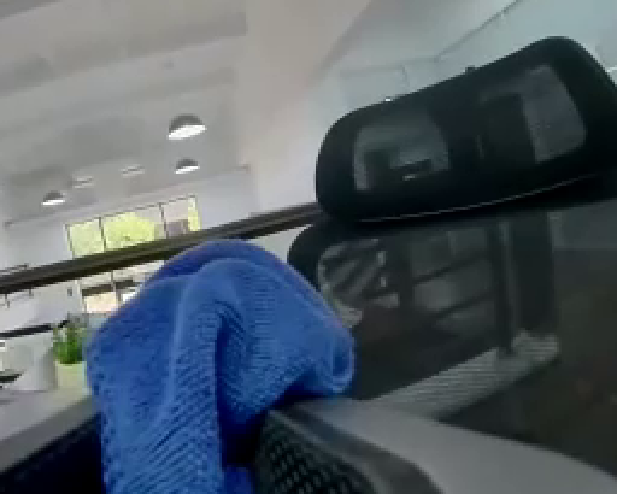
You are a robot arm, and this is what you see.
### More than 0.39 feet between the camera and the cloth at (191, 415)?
Nope

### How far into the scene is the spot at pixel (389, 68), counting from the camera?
14.1 feet

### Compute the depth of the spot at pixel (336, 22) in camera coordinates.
8.7 feet

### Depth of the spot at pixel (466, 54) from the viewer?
12.9 feet

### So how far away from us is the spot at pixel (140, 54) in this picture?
13.4 feet

